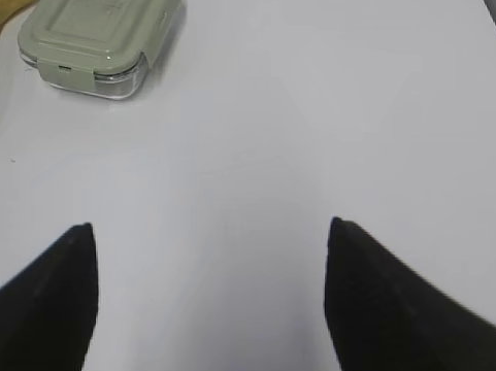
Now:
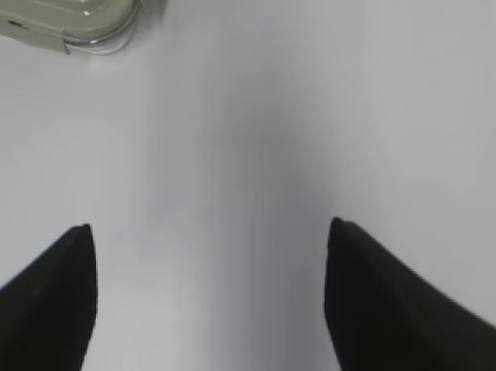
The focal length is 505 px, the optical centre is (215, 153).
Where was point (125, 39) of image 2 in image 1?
[135, 87]
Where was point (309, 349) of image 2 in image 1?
[278, 294]
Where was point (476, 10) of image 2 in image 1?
[383, 69]
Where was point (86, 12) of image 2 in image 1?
[108, 57]
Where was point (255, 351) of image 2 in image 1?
[234, 297]
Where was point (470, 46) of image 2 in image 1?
[381, 90]
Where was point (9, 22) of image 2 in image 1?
[59, 66]
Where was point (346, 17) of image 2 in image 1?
[291, 75]
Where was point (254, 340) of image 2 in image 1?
[232, 288]
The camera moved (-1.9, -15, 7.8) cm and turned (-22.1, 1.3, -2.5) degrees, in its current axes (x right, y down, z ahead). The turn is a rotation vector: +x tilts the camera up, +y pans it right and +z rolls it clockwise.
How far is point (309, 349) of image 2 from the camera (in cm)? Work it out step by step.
Match in image 1: (278, 294)
Lens distortion: small
Without the rotation = (278, 294) rotated by (22.1, -1.3, 2.5) degrees = (263, 98)
Shift in y = 98 - 349 = -251 px
Pixels from centre = 98 - 153 = -55 px
Depth = (focal length * move down - pixels from centre * move ahead) / shift = (505 * (-15) - (-55) * 7.8) / (-251) = (-7575 - (-429)) / (-251) = -7146 / (-251) = 28.5 cm
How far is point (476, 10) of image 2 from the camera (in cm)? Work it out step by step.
Match in image 1: (383, 69)
Lens distortion: small
Without the rotation = (383, 69) rotated by (22.1, -1.3, 2.5) degrees = (404, -146)
Shift in y = -146 - 10 = -156 px
Pixels from centre = -146 - 153 = -299 px
Depth = (focal length * move down - pixels from centre * move ahead) / shift = (505 * (-15) - (-299) * 7.8) / (-156) = (-7575 - (-2332.2)) / (-156) = -5242.8 / (-156) = 33.6 cm
